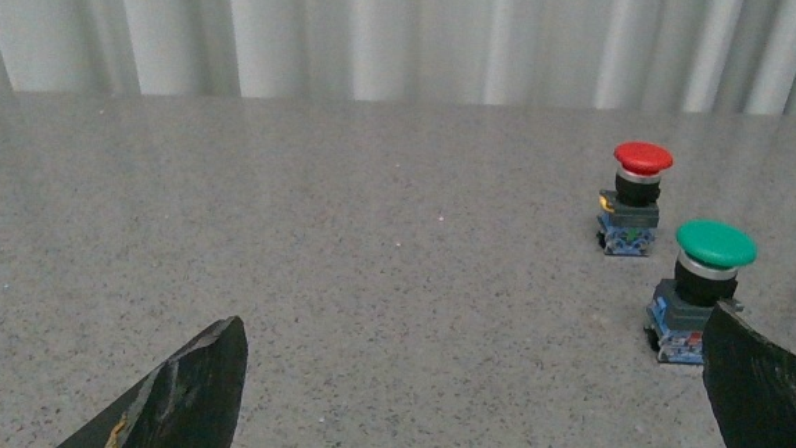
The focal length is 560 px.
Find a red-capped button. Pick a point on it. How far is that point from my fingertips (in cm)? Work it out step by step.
Where the fingertips would meet: pixel (462, 330), depth ≈ 10.2 cm
Red-capped button: pixel (641, 157), depth ≈ 37.0 cm
Forward = object depth − fingertip depth = 37.0 − 10.2 = 26.8 cm
Right of the fingertips ≈ 14.4 cm
Down from the fingertips ≈ -5.9 cm
Total distance = √(forward² + right² + down²) = √(26.8² + 14.4² + (-5.9)²) = 31.0 cm
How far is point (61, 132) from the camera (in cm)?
59.1
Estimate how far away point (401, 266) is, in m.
0.383
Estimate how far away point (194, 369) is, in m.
0.079
